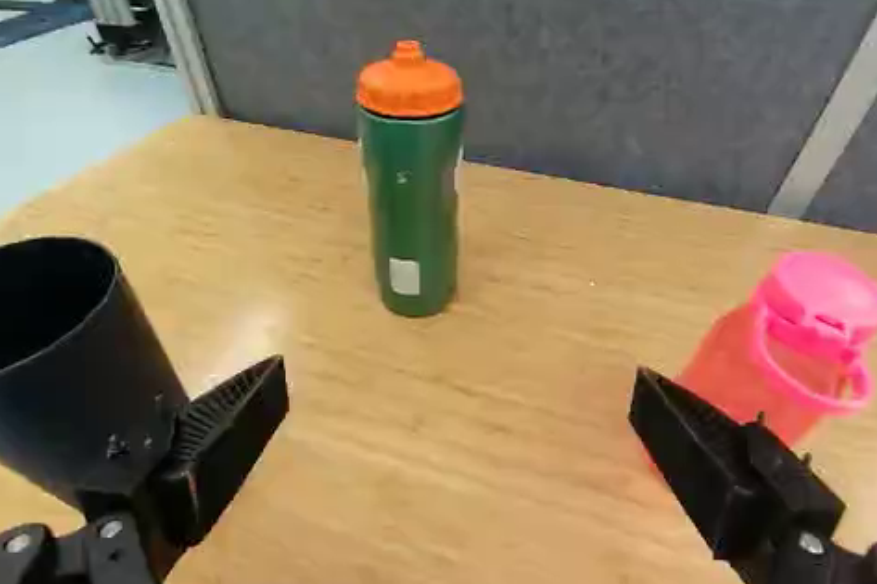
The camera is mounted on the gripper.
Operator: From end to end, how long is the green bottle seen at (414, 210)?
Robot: 21.9 centimeters.
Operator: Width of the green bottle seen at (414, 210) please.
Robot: 6.6 centimeters.
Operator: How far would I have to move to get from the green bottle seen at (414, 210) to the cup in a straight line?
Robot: 22.4 centimeters.
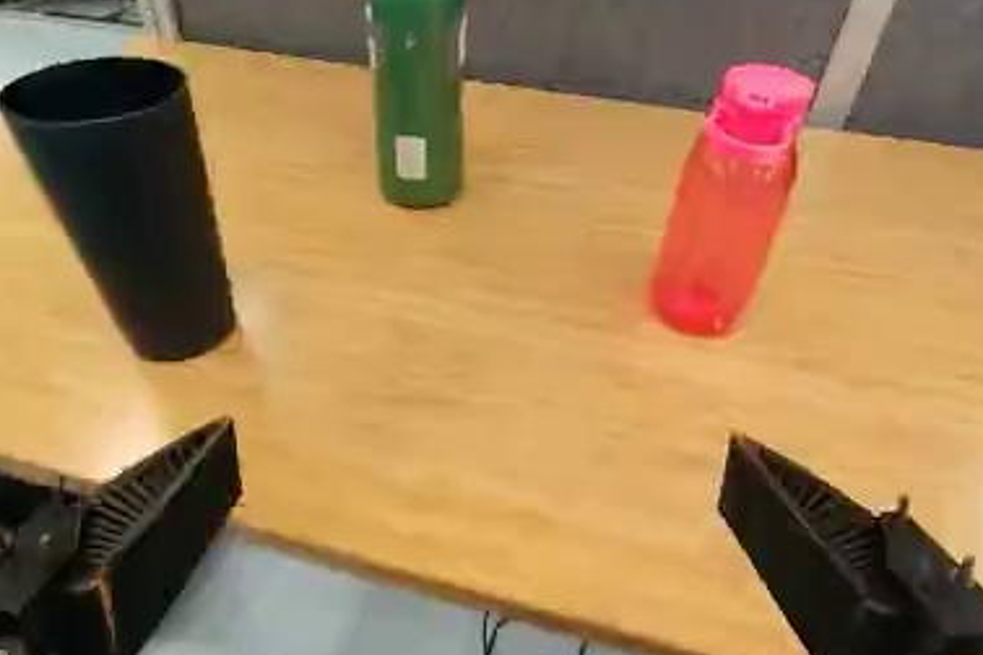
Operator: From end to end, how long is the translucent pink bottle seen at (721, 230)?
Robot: 17.8 centimeters.
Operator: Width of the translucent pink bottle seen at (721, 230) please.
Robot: 6.4 centimeters.
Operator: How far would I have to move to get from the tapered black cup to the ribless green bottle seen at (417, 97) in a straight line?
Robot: 22.5 centimeters.
